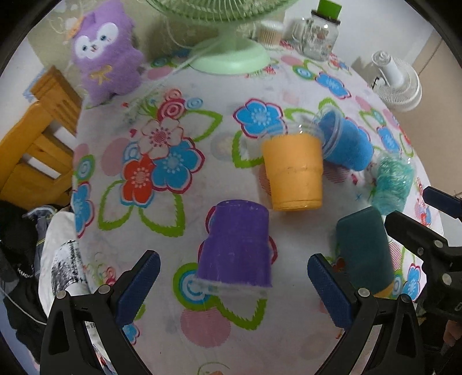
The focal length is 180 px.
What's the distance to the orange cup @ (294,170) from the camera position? 15.5 centimeters
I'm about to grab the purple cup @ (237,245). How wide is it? 5.9 centimeters
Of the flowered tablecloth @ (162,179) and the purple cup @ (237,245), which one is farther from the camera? the flowered tablecloth
